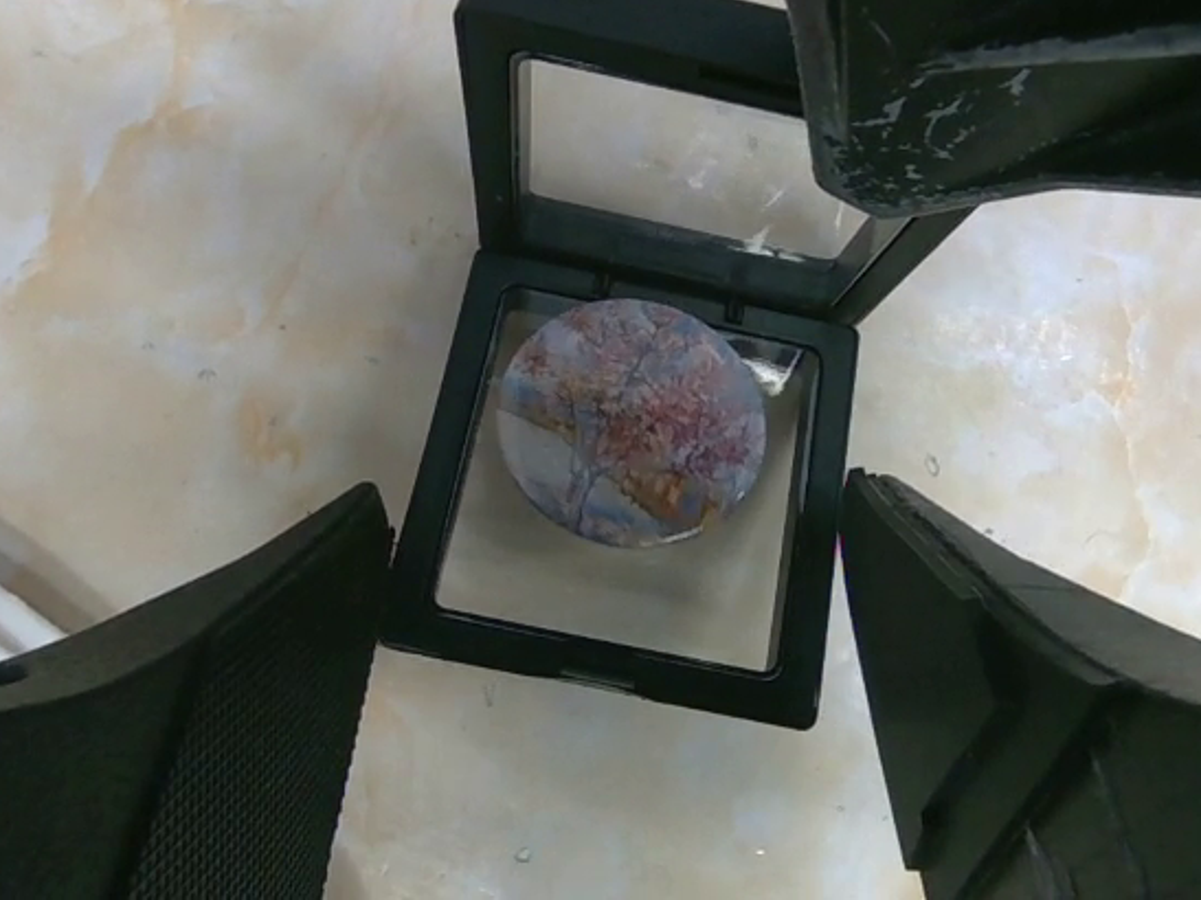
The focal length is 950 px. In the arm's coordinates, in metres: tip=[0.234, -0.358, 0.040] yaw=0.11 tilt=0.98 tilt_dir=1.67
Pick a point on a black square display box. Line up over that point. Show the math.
Black square display box: pixel (552, 12)
Going straight down, the gripper lands at: (628, 496)
Gap right in the picture ≈ -0.009 m
Gap up in the picture ≈ 0.054 m
Picture right, in the arm's axes = (cos(yaw), sin(yaw)) = (cos(0.11), sin(0.11)) = (0.994, 0.110)
Picture up, in the arm's axes = (-sin(yaw), cos(yaw)) = (-0.110, 0.994)
Move = gap right * picture right + gap up * picture up = -0.009 * (0.994, 0.110) + 0.054 * (-0.110, 0.994) = (-0.015, 0.053) m
Target = tip + move = (0.234, -0.358) + (-0.015, 0.053) = (0.219, -0.305) m
Distance to move = sqrt((-0.015)^2 + 0.053^2) = 0.055 m
Lined up to begin with (within 0.02 m)? 0.055 >= 0.02, so no
